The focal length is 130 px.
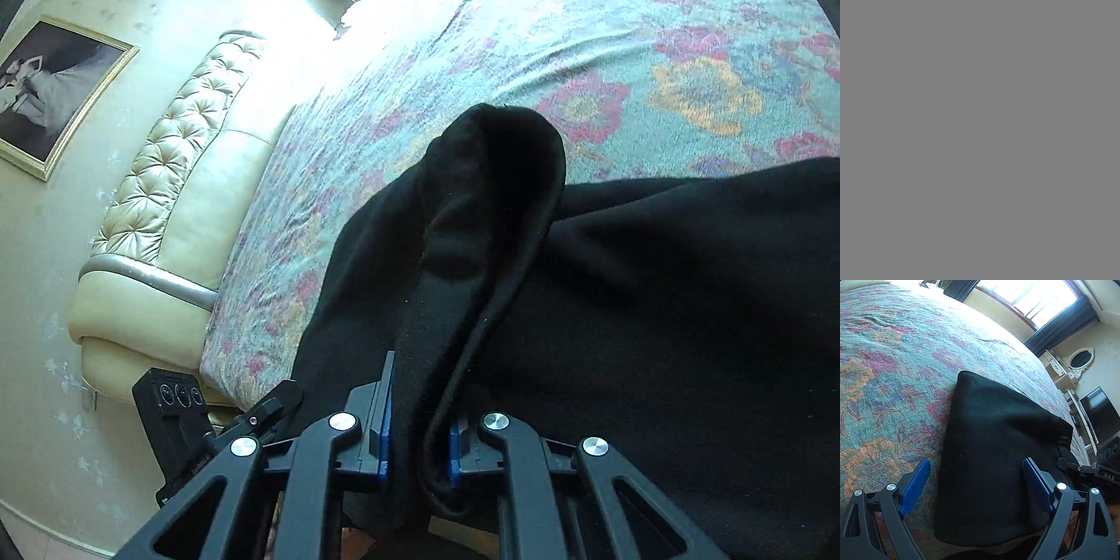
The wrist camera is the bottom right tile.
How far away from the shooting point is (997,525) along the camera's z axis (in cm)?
8.7

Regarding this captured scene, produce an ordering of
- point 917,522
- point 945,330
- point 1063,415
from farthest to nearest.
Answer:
point 1063,415 > point 945,330 > point 917,522

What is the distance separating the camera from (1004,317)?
2326 millimetres

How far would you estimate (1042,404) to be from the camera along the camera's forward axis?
0.494 m

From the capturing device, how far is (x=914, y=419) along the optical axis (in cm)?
14.0

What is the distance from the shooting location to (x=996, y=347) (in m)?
0.527

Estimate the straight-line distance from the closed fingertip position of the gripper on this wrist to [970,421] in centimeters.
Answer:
4.0

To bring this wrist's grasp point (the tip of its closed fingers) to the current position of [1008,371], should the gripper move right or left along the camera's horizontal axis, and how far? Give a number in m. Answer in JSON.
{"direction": "right", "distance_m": 0.104}

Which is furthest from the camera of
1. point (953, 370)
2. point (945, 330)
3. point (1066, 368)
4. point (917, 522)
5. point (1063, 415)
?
point (1066, 368)

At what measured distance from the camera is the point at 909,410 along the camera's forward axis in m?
0.142

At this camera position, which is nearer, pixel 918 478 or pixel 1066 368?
pixel 918 478

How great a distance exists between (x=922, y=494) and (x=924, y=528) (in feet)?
0.122

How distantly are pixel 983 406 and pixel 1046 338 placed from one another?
3.353 m

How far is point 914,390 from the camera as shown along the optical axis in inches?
6.25

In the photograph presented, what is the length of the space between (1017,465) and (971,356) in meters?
0.301

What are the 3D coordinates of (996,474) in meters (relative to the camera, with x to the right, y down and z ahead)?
(0.016, 0.051, 0.116)

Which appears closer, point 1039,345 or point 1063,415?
point 1063,415

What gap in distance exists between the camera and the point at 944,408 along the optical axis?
0.178 m

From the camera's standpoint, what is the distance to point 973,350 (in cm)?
35.5

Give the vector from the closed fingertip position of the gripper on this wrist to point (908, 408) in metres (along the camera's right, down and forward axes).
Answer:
(-0.082, -0.053, 0.012)

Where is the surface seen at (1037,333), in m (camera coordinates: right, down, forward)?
(1.358, -2.047, 2.383)

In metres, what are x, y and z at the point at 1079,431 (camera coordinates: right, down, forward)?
(1.524, 0.166, 1.599)

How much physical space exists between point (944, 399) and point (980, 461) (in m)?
0.109

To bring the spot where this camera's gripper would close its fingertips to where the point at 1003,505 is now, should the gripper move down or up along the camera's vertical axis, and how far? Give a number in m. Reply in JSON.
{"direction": "down", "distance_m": 0.038}

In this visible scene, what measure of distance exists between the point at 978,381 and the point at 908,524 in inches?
8.14

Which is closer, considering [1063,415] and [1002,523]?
[1002,523]

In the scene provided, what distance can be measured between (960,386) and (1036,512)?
18.8 centimetres
